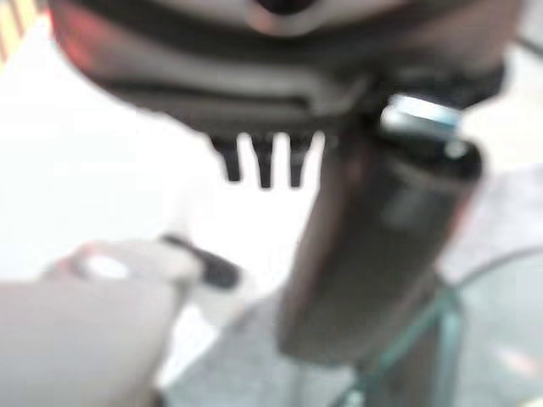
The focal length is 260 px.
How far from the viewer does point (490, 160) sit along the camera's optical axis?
612mm

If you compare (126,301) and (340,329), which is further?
(126,301)

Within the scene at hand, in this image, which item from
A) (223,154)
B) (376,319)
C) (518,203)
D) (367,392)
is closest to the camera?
(376,319)

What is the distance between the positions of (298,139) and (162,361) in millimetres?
233

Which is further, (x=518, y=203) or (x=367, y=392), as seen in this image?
(x=518, y=203)

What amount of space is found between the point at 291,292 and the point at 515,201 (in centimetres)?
78.0

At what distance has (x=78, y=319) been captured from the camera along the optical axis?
18.4 cm

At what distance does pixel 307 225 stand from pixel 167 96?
5.8 centimetres

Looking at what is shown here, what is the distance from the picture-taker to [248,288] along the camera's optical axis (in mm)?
528

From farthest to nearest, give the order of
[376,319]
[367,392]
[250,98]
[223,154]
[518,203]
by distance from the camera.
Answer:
[518,203]
[367,392]
[223,154]
[376,319]
[250,98]

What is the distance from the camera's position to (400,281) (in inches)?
2.40

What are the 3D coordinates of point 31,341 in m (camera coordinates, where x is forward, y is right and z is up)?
(0.153, -0.153, -0.077)

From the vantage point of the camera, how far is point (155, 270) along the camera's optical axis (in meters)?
0.29

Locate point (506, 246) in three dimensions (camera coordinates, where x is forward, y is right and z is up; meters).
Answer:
(0.618, 0.534, -0.077)

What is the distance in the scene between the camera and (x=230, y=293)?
20.51 inches

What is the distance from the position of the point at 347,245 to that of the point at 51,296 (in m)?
0.23

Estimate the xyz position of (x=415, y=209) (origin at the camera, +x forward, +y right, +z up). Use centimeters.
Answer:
(5.1, 2.6, 0.1)

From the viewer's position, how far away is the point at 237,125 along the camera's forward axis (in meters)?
0.06

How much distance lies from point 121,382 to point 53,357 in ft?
0.16

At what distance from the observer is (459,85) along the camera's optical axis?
43mm

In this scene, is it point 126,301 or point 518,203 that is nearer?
point 126,301

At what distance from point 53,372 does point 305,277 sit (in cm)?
17.9

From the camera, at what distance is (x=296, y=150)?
0.13 m
